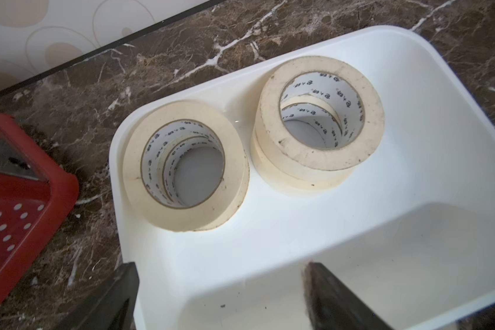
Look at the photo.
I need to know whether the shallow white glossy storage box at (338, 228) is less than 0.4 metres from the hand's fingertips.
Yes
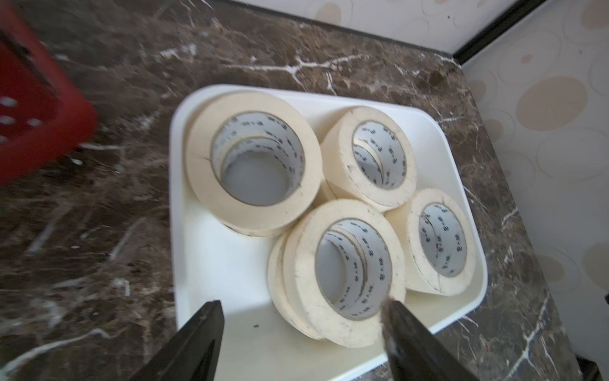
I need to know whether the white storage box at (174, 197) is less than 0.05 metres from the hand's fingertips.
No
